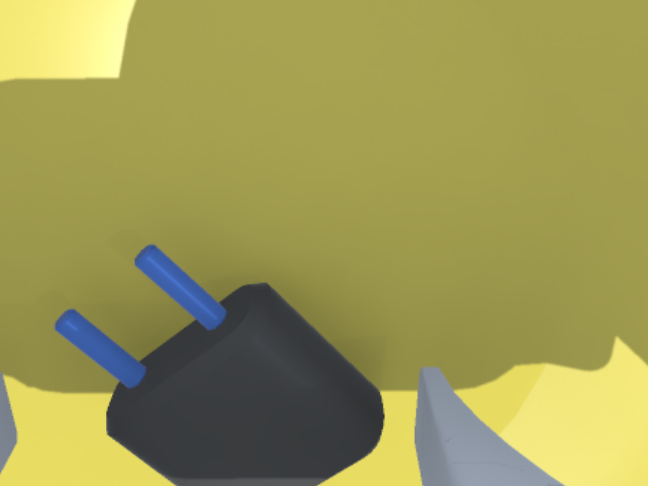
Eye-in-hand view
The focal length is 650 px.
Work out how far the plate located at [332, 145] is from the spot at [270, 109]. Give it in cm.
Around 1.1 cm.
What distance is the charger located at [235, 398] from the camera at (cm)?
10.5 cm from the camera.
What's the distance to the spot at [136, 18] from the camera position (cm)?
The spot at [136, 18] sits about 9.2 cm away.
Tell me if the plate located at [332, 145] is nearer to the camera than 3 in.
No
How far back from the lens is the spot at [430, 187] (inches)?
That's 4.2 in.
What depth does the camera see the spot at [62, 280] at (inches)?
Depth: 4.5 in.
